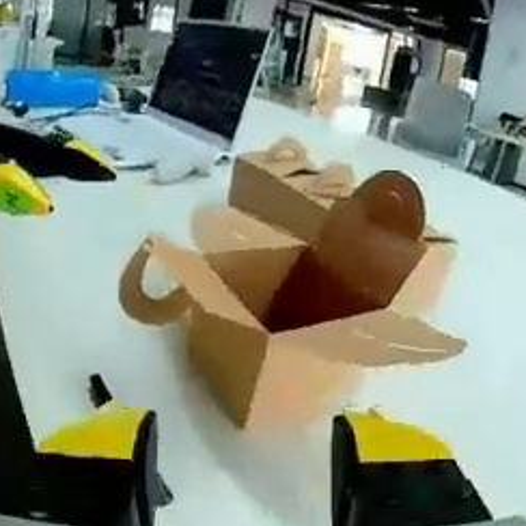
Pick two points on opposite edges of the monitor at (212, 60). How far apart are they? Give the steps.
True size ~ 22.5 cm
Endpoints: (190, 125), (225, 25)
Size in the image = sqrt((225 - 190)**2 + (125 - 25)**2) = 106 px
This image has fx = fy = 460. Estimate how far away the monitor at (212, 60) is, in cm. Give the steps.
Depth = focal length * true size / size in the image = 460 * 22.5 / 106 = 97.6 cm
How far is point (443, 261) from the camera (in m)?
0.42
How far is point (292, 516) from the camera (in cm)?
20.9
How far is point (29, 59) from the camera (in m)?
2.05
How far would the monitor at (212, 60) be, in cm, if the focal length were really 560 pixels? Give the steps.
Depth = focal length * true size / size in the image = 560 * 22.5 / 106 = 118.9 cm
